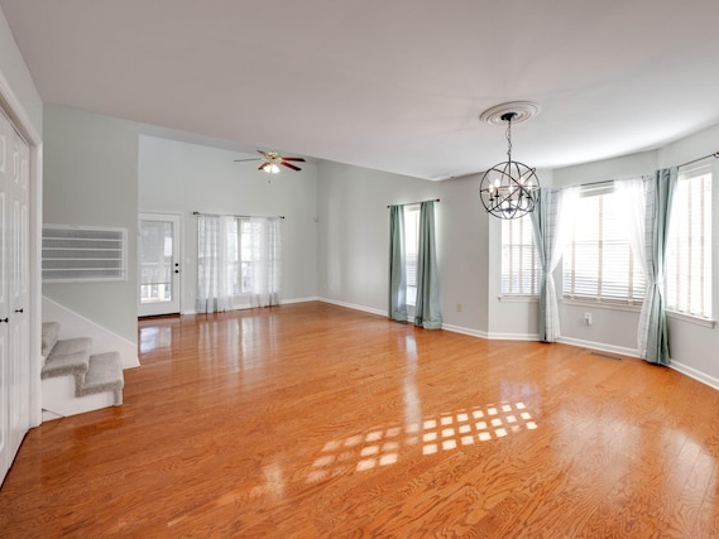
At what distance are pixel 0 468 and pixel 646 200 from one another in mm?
6145

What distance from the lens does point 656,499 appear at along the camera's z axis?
1906mm

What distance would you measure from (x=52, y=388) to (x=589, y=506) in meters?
3.77

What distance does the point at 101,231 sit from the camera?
3766 mm

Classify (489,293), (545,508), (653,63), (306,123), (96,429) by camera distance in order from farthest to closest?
(489,293) > (306,123) > (96,429) > (653,63) > (545,508)

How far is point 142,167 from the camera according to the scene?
22.7 ft

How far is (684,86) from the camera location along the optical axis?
2549 mm

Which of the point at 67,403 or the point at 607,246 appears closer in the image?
the point at 67,403

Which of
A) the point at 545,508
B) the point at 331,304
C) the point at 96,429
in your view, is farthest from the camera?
the point at 331,304

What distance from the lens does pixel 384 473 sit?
2.16 metres

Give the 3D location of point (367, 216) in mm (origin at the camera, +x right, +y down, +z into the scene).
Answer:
(176, -1152, 7768)

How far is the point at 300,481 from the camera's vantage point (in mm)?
2089

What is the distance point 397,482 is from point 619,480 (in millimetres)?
1307

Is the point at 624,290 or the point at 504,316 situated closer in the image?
the point at 624,290

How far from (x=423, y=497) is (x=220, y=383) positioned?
2451 millimetres

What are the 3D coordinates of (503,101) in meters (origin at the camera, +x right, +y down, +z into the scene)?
(1.13, -1.31, 2.77)

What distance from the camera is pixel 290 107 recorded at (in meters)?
2.94

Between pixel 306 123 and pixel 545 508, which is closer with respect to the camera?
pixel 545 508

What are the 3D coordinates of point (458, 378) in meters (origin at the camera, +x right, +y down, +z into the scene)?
(1.05, 1.16, 3.78)

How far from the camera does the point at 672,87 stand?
256 cm

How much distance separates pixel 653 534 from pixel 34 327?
3.96 meters

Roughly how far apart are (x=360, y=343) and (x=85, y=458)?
132 inches

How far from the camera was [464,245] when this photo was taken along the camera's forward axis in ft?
18.6
